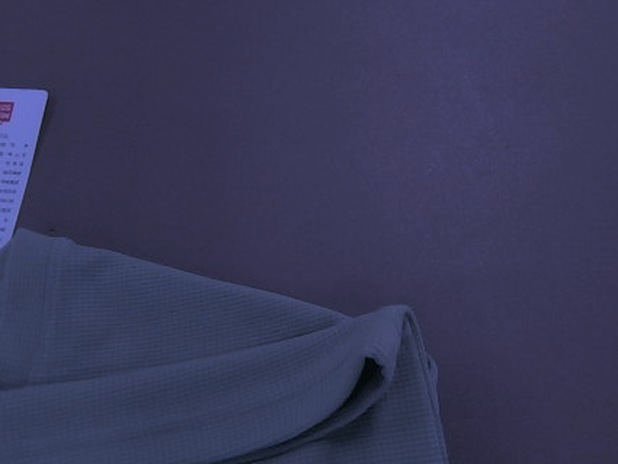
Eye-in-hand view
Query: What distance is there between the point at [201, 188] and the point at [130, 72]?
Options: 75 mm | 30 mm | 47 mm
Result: 75 mm
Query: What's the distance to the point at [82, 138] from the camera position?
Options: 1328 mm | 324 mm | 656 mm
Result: 324 mm
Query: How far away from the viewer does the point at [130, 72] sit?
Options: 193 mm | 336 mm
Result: 336 mm
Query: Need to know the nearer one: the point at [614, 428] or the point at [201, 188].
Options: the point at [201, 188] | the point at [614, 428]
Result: the point at [614, 428]
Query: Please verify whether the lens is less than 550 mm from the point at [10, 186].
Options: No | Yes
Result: Yes
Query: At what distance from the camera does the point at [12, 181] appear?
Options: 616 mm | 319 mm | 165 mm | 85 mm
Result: 319 mm
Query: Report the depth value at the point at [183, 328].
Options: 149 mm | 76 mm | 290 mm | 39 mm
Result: 290 mm
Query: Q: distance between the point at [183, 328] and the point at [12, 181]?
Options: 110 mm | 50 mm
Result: 110 mm
